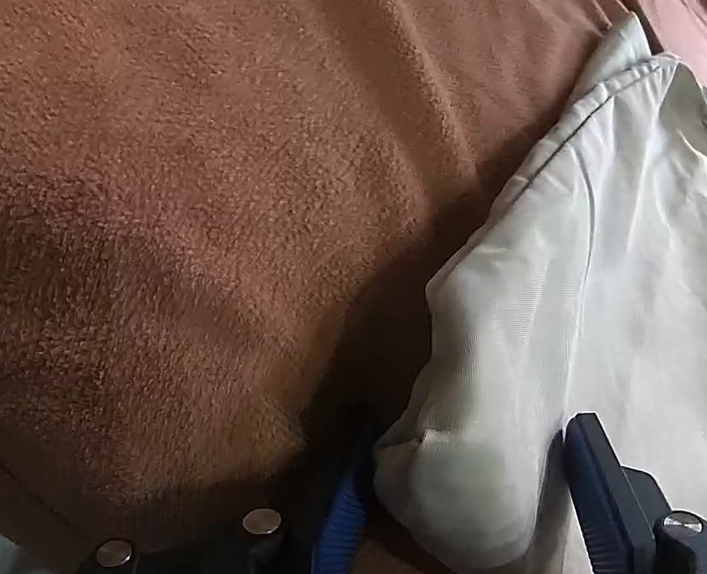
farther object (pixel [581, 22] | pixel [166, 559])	Pixel [581, 22]
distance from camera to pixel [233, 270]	10.9 cm
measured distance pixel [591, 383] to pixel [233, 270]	10.6 cm
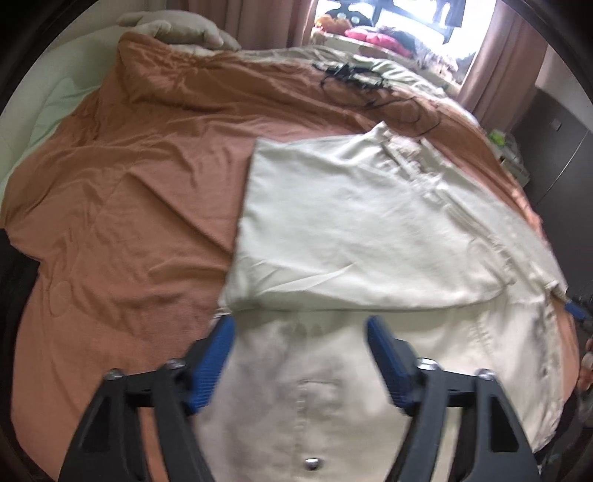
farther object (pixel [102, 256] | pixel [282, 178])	Pixel [282, 178]
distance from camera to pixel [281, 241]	26.2 cm
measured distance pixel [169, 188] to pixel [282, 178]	17.6 cm
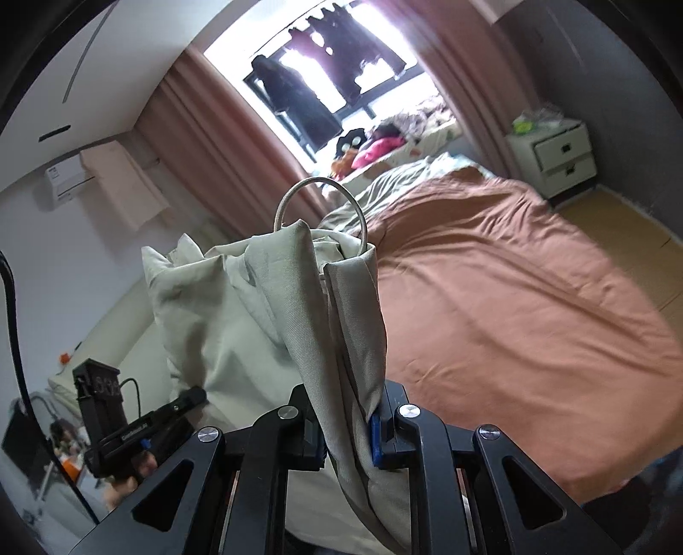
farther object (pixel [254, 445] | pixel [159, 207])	Pixel [159, 207]
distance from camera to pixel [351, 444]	8.0 cm
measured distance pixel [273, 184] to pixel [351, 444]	194.2 cm
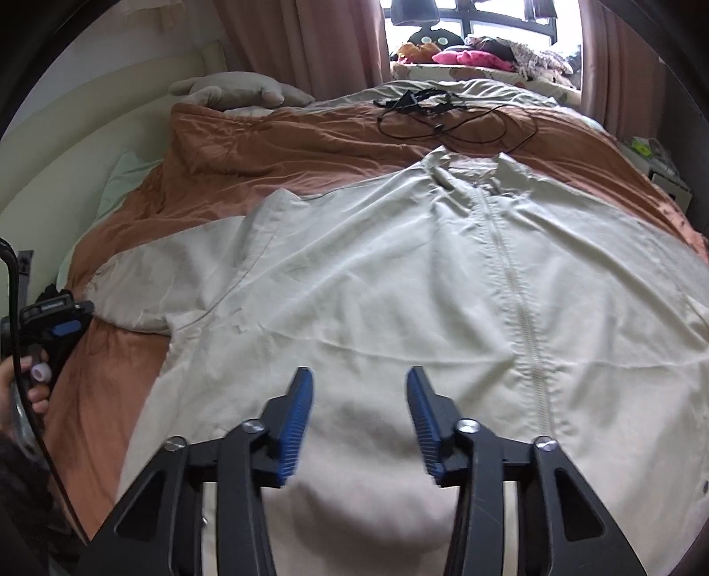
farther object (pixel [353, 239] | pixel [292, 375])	Pixel [353, 239]
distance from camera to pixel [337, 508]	13.4 cm
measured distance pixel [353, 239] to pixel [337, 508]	27.8 cm
